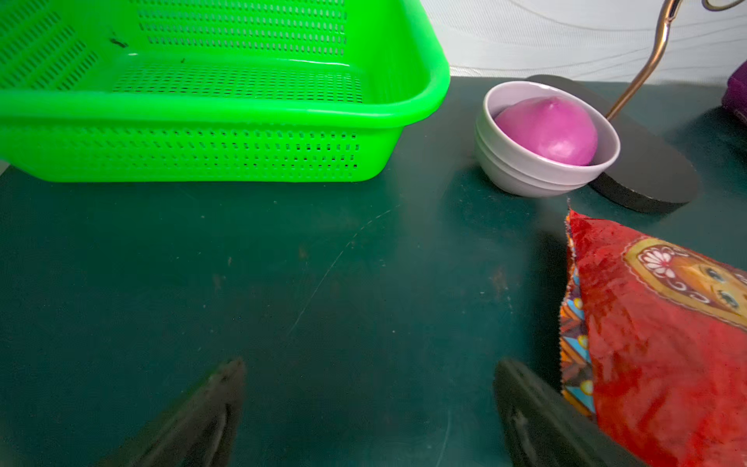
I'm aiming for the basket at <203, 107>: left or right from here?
From what I can see, left.
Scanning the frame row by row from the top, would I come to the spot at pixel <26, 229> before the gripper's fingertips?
Yes.
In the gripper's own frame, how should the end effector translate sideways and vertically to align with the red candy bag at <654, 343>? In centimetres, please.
The gripper should go 14.7 cm to the right and 2.3 cm down.
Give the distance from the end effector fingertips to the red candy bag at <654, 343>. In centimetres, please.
Around 15.3 cm, I'd say.
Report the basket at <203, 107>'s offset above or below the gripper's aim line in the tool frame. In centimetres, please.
In the tool frame, the vertical correction needed to align with the basket at <203, 107> is 7.7 cm up.
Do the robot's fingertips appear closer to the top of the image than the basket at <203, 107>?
No.
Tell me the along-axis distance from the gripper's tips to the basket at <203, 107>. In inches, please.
Roughly 4.3 in ahead of the tips.
